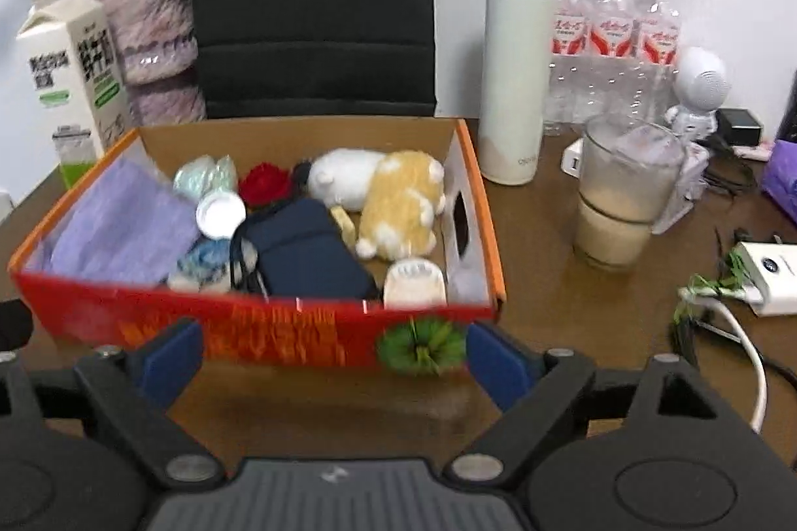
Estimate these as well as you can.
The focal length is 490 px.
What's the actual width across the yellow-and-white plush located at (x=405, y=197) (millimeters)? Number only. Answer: 56
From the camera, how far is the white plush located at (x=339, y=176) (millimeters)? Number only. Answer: 406
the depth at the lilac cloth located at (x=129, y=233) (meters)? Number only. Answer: 0.358
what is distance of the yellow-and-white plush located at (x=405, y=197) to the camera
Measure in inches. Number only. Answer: 14.1
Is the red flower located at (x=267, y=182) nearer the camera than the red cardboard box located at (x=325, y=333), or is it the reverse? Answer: red cardboard box
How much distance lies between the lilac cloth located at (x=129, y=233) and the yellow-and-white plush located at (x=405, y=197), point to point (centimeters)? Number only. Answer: 21.6
